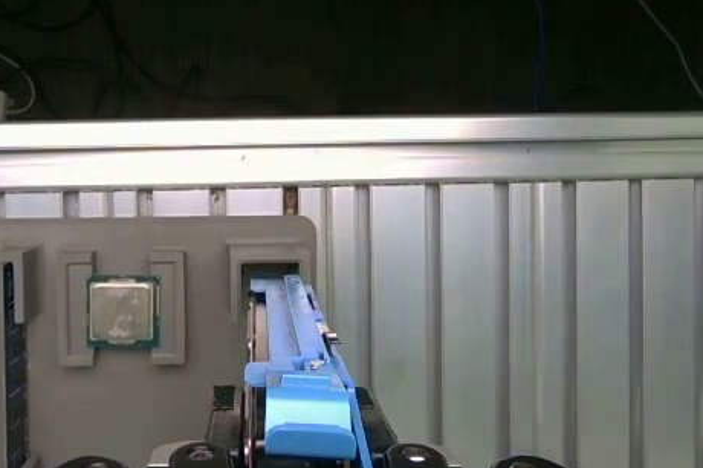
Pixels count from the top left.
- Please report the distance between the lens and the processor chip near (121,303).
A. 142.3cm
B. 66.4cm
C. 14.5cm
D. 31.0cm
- D
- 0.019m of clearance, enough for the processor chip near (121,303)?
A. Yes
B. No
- B
